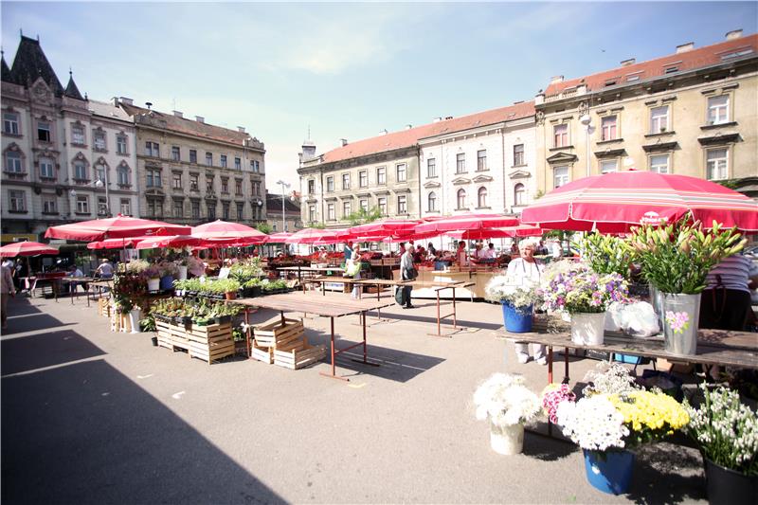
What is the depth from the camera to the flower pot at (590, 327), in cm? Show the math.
Edges: (570, 329), (604, 329)
True size across the line of sight ≈ 29.2 cm
Size in the image = 604 - 570 = 34 px
Focal length ≈ 400 px
Depth = focal length × true size / size in the image = 400 × 29.2 / 34 = 343.5 cm
